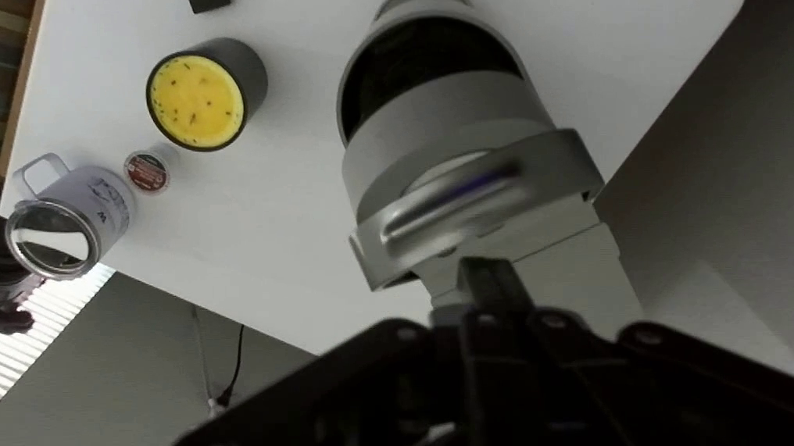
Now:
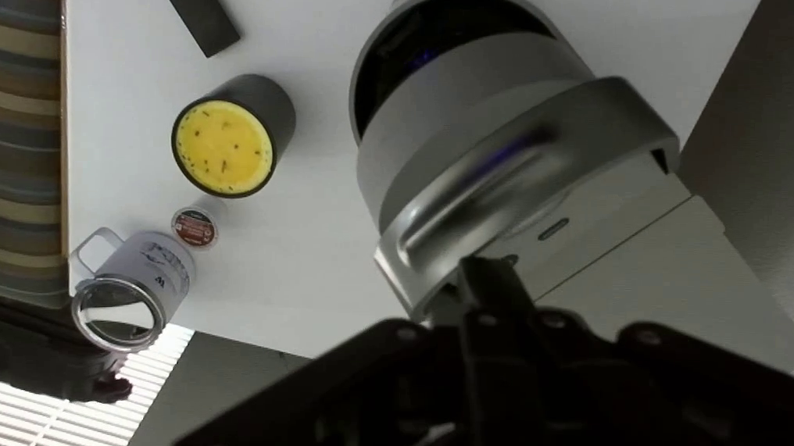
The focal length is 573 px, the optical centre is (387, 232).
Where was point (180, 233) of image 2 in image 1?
[131, 174]
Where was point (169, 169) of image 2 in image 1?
[132, 111]
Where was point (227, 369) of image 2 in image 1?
[137, 320]
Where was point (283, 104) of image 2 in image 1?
[258, 73]
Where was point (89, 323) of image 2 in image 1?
[20, 244]
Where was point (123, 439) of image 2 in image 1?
[15, 372]
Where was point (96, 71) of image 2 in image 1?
out of view
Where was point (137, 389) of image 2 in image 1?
[39, 325]
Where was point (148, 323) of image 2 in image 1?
[82, 255]
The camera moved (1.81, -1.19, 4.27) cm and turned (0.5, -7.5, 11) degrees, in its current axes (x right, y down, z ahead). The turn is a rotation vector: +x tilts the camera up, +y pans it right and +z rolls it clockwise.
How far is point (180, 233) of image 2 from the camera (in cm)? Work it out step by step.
In image 1: (131, 174)
Lens distortion: small
Without the rotation = (131, 174) rotated by (-0.5, 7.5, -11) degrees = (211, 222)
Disparity in x = 211 − 180 = 31 px
Pixels from centre = 211 − 387 = -176 px
Depth = (focal length × move right − pixels from centre × move ahead) ÷ disparity = (573 × 1.81 − (-176) × 4.27) ÷ 31 = (1037.13 − (-751.52)) ÷ 31 = 1788.65 ÷ 31 = 57.7 cm
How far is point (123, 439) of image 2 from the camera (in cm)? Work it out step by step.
In image 1: (15, 372)
Lens distortion: small
Without the rotation = (15, 372) rotated by (-0.5, 7.5, -11) degrees = (143, 425)
Disparity in x = 143 − 123 = 20 px
Pixels from centre = 143 − 387 = -244 px
Depth = (focal length × move right − pixels from centre × move ahead) ÷ disparity = (573 × 1.81 − (-244) × 4.27) ÷ 20 = (1037.13 − (-1041.88)) ÷ 20 = 2079.01 ÷ 20 = 104.0 cm
